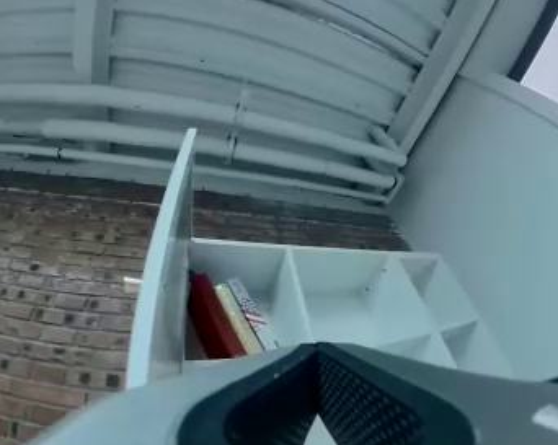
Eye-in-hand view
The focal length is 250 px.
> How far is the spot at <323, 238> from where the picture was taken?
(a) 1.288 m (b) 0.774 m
a
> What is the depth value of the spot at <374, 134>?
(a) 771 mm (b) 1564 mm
b
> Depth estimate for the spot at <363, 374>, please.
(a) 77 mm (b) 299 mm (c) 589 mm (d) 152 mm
a
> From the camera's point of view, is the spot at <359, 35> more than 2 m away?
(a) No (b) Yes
a
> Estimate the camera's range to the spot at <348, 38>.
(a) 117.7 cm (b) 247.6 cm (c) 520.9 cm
a
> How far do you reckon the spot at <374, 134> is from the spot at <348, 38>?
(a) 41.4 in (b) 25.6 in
b
